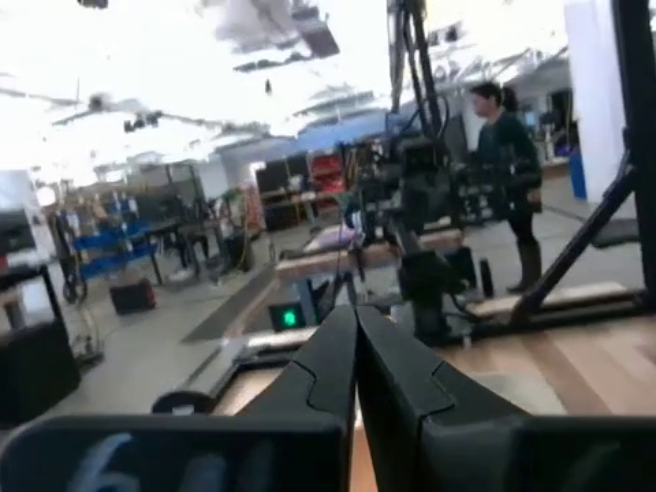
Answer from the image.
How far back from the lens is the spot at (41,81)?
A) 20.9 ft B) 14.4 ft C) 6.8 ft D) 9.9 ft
B) 14.4 ft
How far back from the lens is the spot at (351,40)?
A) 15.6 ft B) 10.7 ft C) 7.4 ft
A) 15.6 ft
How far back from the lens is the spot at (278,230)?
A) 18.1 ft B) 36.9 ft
A) 18.1 ft
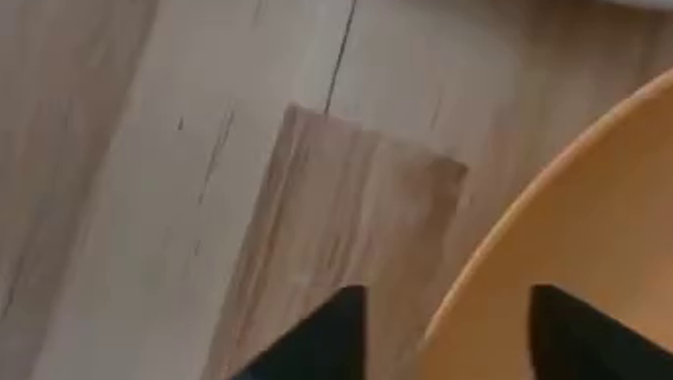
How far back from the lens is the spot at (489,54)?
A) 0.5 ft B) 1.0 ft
A) 0.5 ft
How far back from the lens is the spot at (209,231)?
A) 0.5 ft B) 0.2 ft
A) 0.5 ft
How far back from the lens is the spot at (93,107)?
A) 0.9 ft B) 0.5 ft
B) 0.5 ft
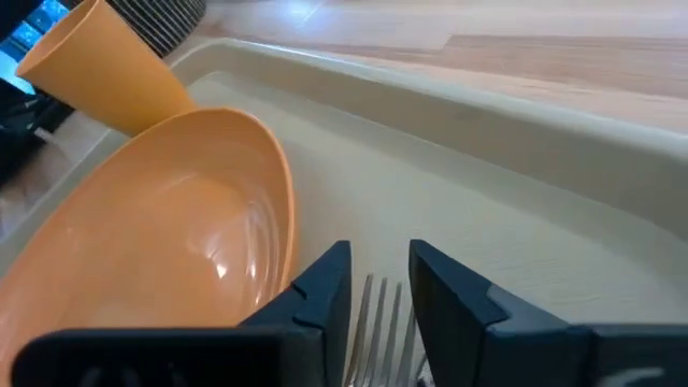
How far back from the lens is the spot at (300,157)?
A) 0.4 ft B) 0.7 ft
B) 0.7 ft
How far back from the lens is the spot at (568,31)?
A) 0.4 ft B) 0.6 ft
B) 0.6 ft
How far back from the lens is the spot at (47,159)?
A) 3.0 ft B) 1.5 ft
B) 1.5 ft
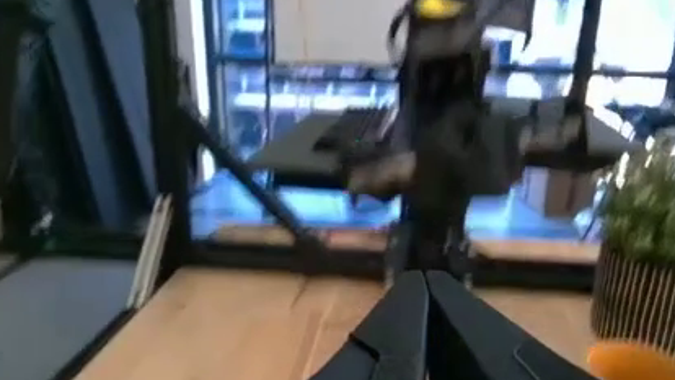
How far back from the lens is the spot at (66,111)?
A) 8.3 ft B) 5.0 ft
A) 8.3 ft
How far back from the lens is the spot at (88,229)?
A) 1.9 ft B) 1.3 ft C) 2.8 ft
C) 2.8 ft
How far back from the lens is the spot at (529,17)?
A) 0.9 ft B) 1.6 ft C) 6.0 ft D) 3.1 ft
D) 3.1 ft
